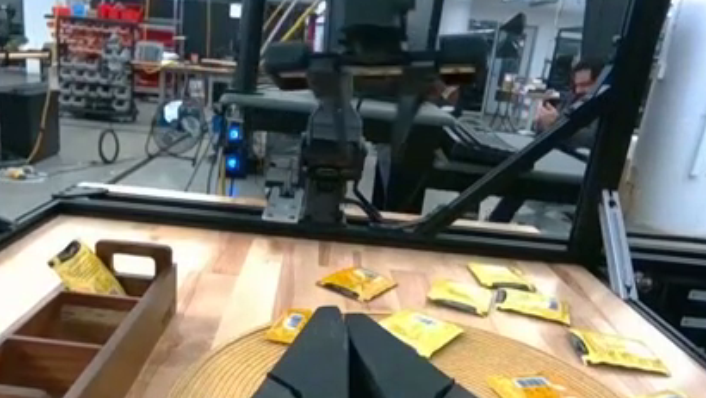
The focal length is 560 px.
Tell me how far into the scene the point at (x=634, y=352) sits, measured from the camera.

From the viewpoint of this photo, the point at (x=634, y=352) is 57.7 cm away.

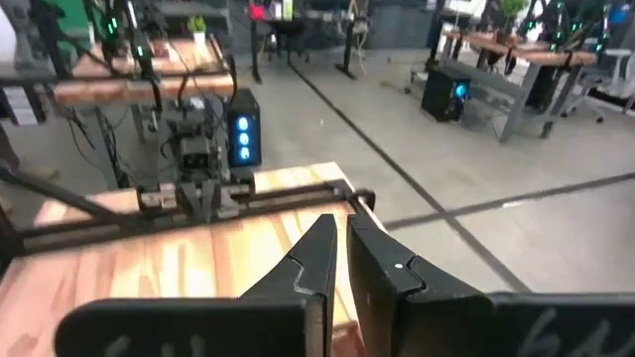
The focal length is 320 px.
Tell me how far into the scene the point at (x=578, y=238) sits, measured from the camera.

From the viewpoint of this photo, the point at (x=578, y=238) is 200.0 cm away.

